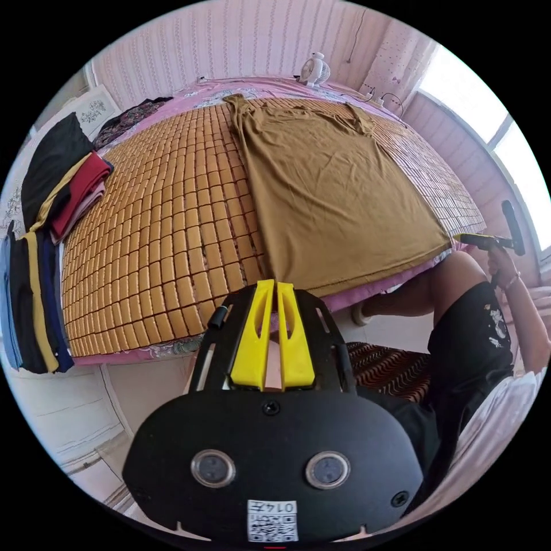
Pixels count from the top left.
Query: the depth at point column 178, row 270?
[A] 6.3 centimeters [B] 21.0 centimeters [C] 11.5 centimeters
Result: [B]
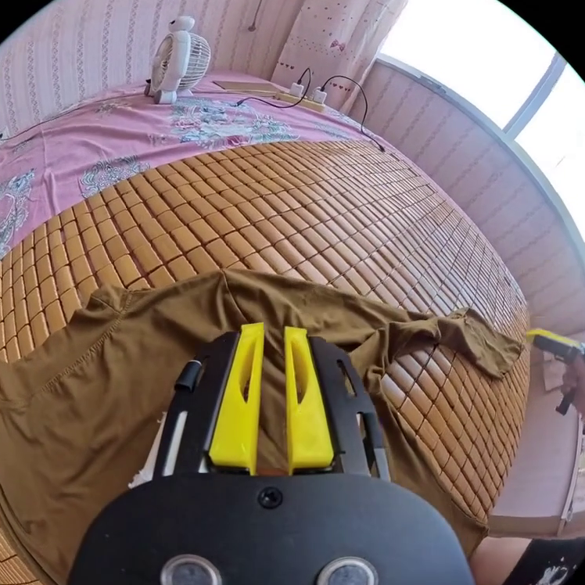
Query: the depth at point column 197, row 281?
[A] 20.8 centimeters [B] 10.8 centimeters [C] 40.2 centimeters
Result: [A]
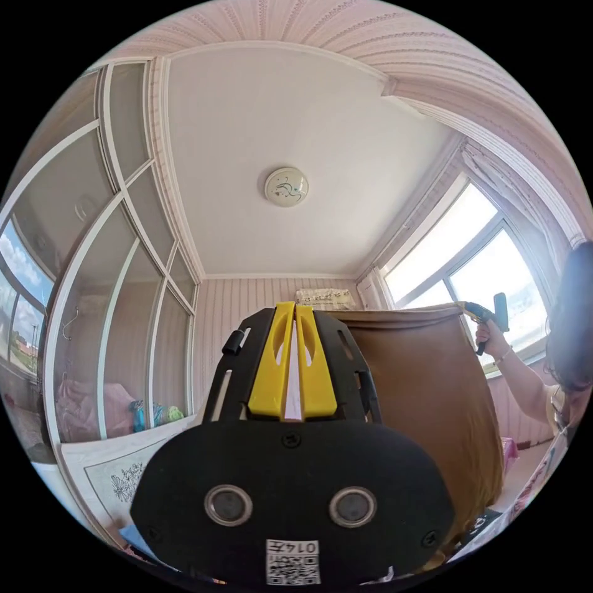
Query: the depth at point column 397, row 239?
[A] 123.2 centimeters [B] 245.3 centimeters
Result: [B]
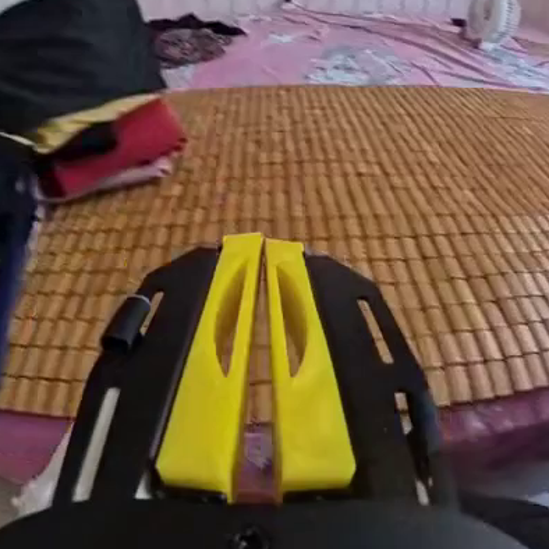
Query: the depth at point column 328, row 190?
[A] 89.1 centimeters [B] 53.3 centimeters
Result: [B]
